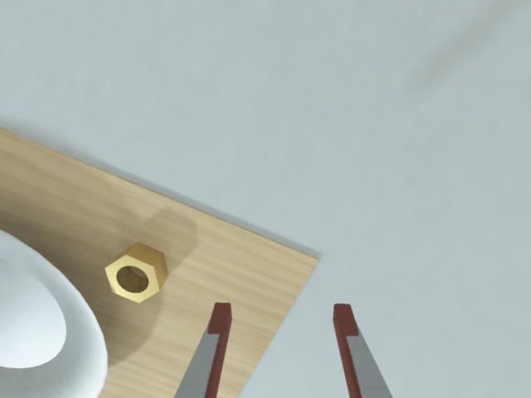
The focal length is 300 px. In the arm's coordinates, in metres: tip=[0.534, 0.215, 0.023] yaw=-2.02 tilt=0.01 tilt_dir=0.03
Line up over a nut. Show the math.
Nut: pixel (134, 282)
Going straight down, the gripper lands at: (281, 248)
Offset right in the image ≈ -0.080 m
Offset up in the image ≈ -0.019 m
Image right, in the arm's axes = (cos(yaw), sin(yaw)) = (cos(-2.02), sin(-2.02)) = (-0.434, -0.901)
Image up, in the arm's axes = (-sin(yaw), cos(yaw)) = (0.901, -0.434)
Move = offset right * image right + offset up * image up = -0.080 * (-0.434, -0.901) + (-0.019) * (0.901, -0.434) = (0.018, 0.080) m
Goal = tip + move = (0.534, 0.215) + (0.018, 0.080) = (0.552, 0.295) m
Distance to move = sqrt(0.018^2 + 0.080^2) = 0.082 m
Lined up to begin with (within 0.02 m)? 0.082 >= 0.02, so no
